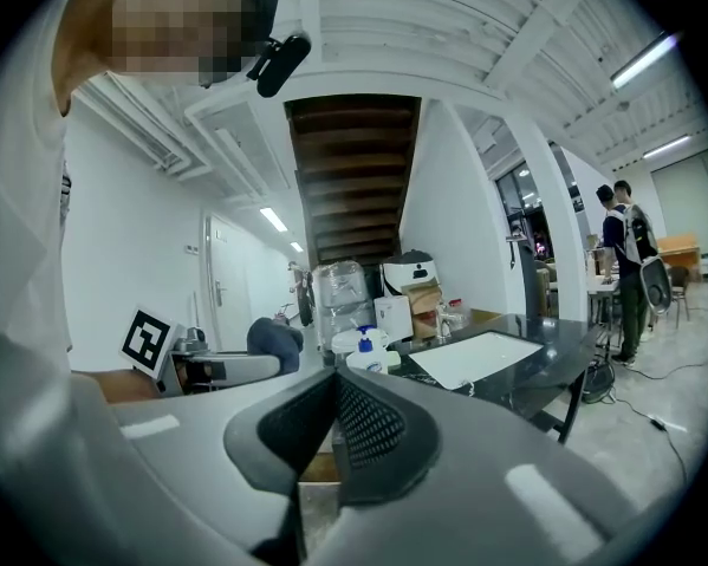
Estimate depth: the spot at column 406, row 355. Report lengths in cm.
~65.4 cm
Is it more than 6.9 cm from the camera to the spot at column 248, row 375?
yep
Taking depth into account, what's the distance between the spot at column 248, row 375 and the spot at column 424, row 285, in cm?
~156.0 cm
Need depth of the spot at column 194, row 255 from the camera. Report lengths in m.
~1.568 m
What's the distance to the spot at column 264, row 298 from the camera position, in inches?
~130.9 in
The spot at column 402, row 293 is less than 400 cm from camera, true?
yep
